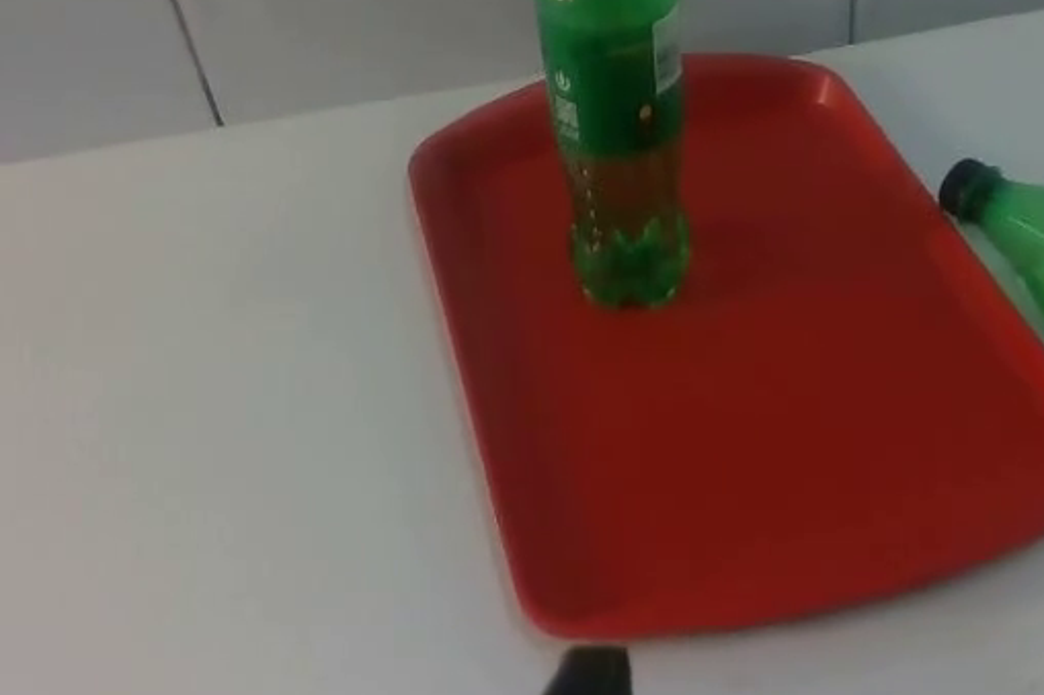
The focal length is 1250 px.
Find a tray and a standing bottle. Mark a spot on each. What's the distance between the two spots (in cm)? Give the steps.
Tray: pixel (821, 464), depth ≈ 53.7 cm
Standing bottle: pixel (612, 99), depth ≈ 52.0 cm
Gap in the image plane ≈ 17.6 cm
Depth gap = 53.7 - 52.0 = 1.7 cm
Total distance = √(gap in the image plane² + depth gap²) = √(17.6² + 1.7²) = 17.7 cm
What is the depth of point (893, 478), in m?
0.530
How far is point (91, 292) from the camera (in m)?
0.642
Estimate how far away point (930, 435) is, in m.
0.546
